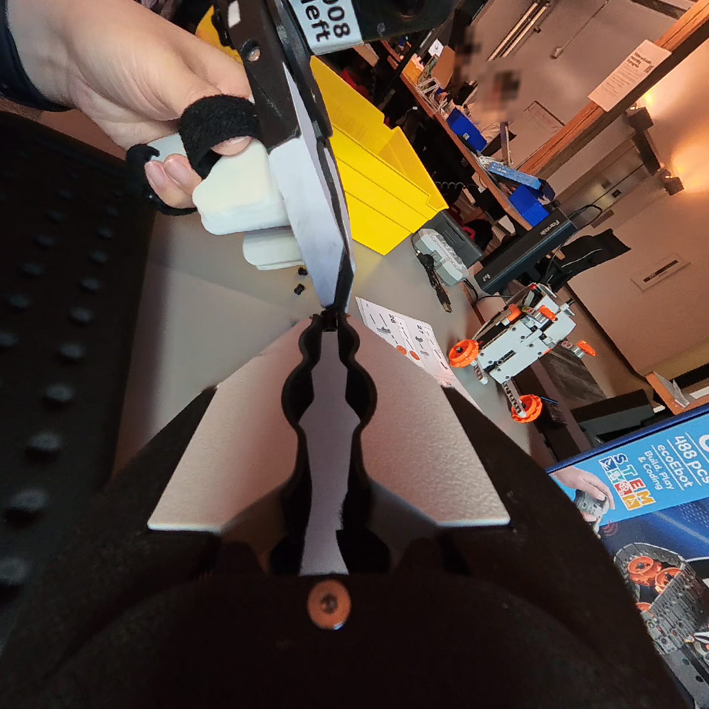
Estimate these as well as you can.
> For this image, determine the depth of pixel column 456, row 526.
About 6.5 centimetres
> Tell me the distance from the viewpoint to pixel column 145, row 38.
About 15.4 centimetres
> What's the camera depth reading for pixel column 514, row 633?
About 4.9 centimetres
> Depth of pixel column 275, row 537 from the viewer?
About 7.3 centimetres
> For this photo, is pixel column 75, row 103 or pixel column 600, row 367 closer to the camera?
Pixel column 75, row 103
